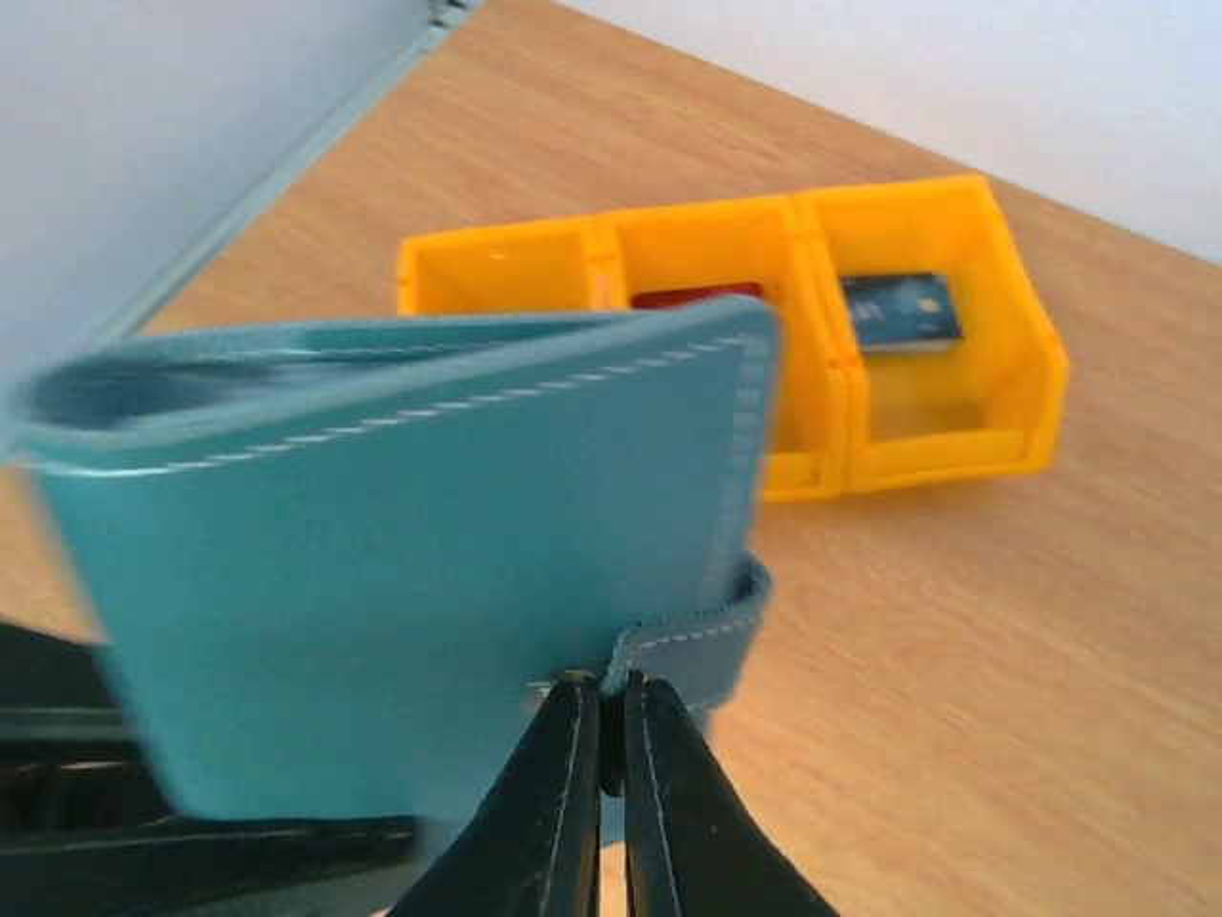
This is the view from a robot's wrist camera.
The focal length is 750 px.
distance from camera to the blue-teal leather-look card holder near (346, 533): 70 millimetres.
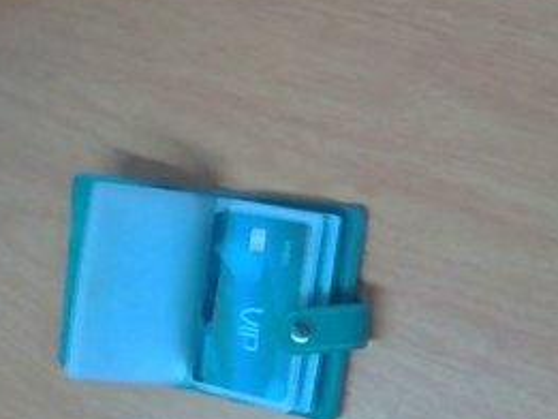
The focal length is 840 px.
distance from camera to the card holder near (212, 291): 418 millimetres.
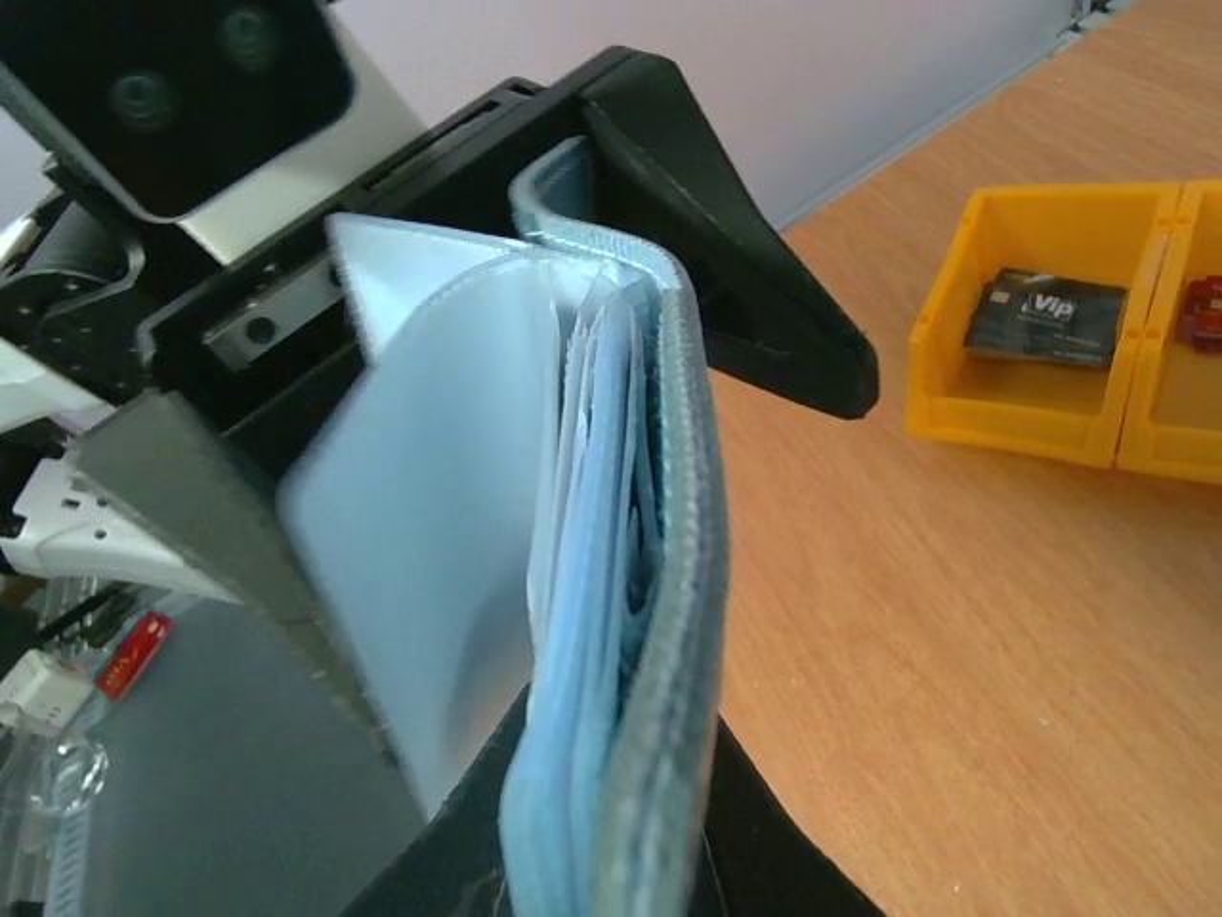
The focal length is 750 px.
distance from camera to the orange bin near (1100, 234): 484 millimetres.
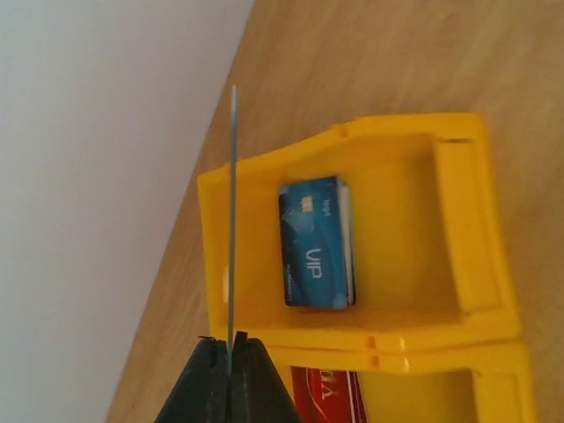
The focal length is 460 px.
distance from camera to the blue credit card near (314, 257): 328 millimetres.
